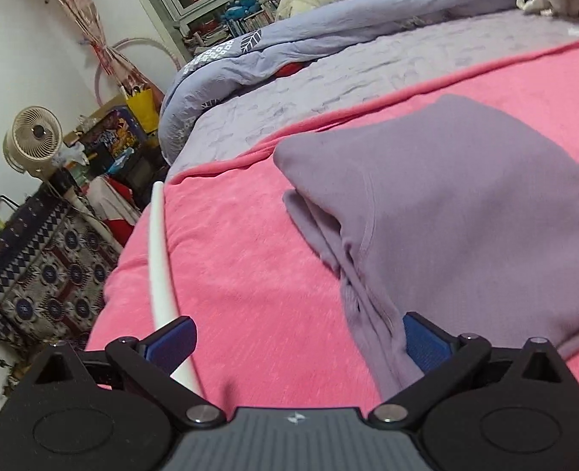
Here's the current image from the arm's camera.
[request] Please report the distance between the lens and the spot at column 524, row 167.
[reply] 15.0 cm from the camera.
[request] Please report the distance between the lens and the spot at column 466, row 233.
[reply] 15.4 cm from the camera.
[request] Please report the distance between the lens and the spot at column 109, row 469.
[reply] 3.7 cm from the camera.
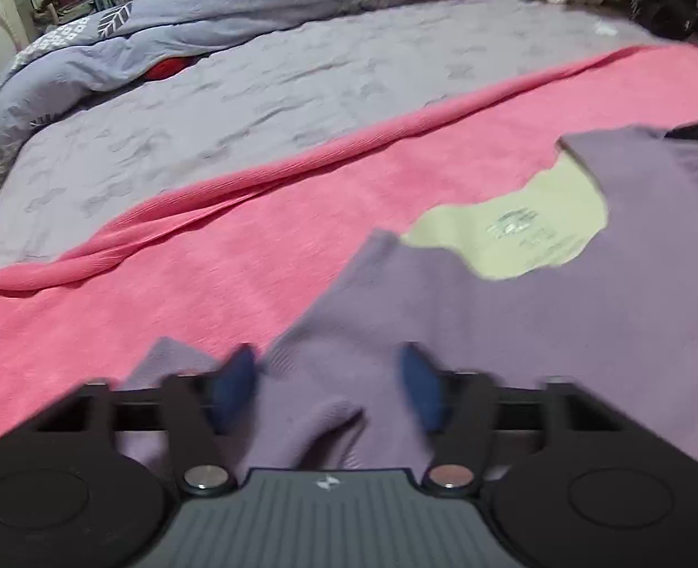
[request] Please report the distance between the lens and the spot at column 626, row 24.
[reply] 59.0 cm from the camera.
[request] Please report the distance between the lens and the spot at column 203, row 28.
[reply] 65.2 cm from the camera.
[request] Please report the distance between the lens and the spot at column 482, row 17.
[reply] 64.5 cm from the camera.
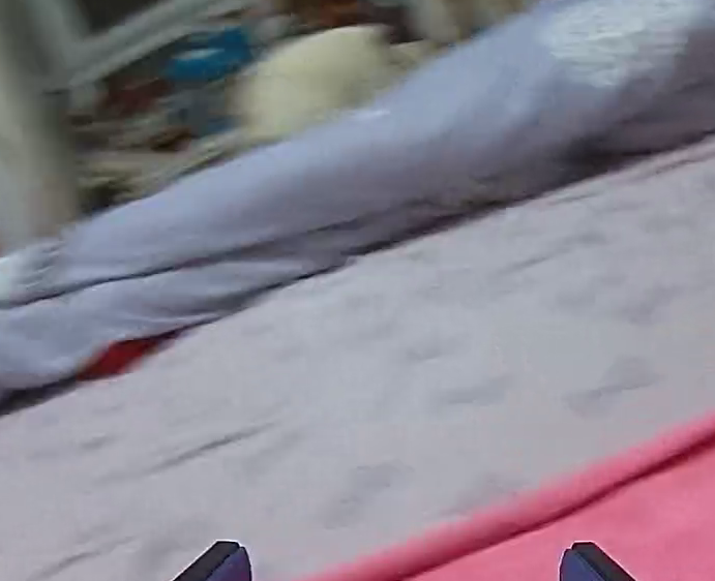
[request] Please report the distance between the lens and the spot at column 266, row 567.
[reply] 40.0 cm from the camera.
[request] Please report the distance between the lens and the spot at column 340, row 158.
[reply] 88.5 cm from the camera.
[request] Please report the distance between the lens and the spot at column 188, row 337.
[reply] 86.4 cm from the camera.
